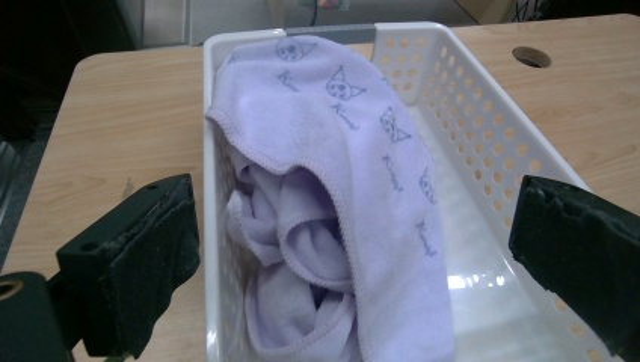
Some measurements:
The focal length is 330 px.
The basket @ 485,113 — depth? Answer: 255 mm
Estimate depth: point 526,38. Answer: 457 mm
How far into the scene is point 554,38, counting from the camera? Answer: 462 mm
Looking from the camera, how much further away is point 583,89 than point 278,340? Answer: 221 mm
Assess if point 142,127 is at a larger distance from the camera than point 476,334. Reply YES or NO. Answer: YES
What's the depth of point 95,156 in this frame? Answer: 286 mm
